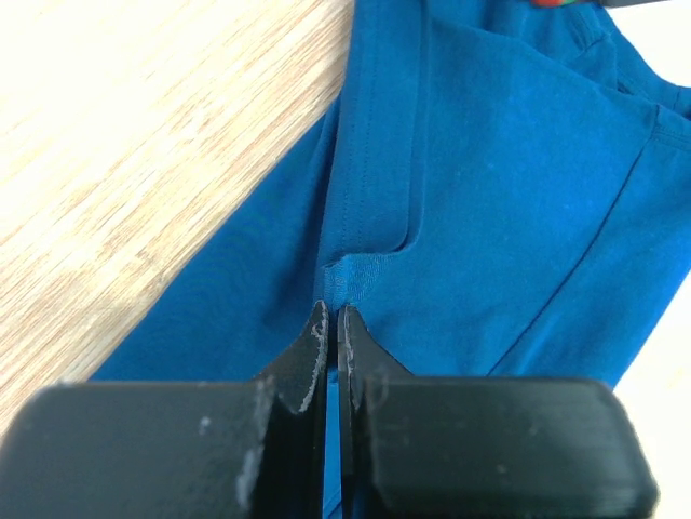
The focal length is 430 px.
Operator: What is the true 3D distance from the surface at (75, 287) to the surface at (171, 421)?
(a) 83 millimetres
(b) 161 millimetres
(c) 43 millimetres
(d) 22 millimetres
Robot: b
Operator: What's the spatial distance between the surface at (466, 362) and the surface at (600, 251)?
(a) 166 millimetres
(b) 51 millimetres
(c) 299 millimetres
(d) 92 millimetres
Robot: d
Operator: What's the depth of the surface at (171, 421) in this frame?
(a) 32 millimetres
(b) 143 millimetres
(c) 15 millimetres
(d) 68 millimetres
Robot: a
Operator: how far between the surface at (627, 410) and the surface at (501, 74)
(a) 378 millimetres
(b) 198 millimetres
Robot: b
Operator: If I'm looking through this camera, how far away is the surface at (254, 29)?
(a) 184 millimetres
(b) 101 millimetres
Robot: a
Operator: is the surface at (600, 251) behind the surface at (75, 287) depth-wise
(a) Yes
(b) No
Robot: a
